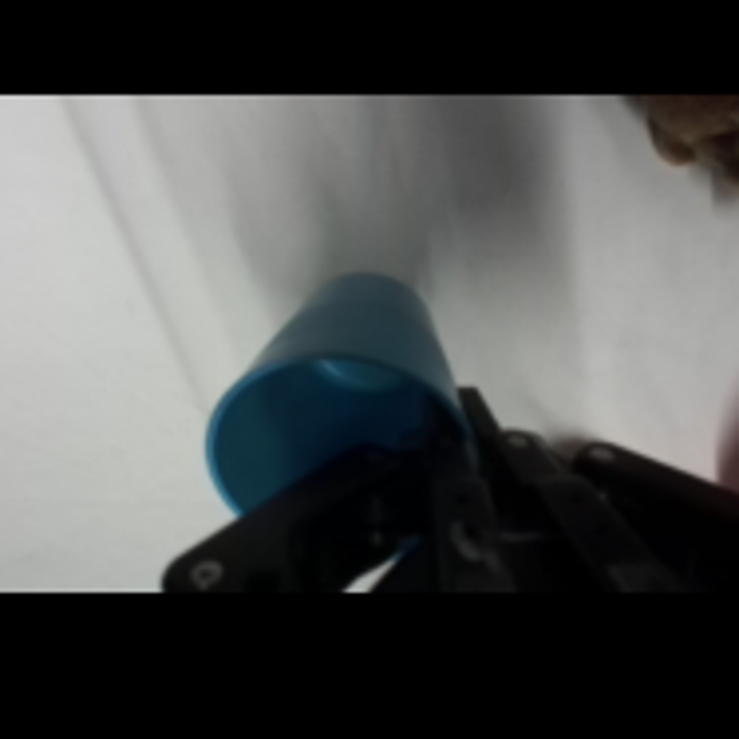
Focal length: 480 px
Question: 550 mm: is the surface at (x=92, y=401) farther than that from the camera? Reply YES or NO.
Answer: NO

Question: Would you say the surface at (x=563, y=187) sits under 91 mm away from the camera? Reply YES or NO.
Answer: NO

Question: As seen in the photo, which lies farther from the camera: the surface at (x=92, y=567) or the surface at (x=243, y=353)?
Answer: The surface at (x=92, y=567)

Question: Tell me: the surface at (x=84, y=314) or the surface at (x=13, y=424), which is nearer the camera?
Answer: The surface at (x=84, y=314)

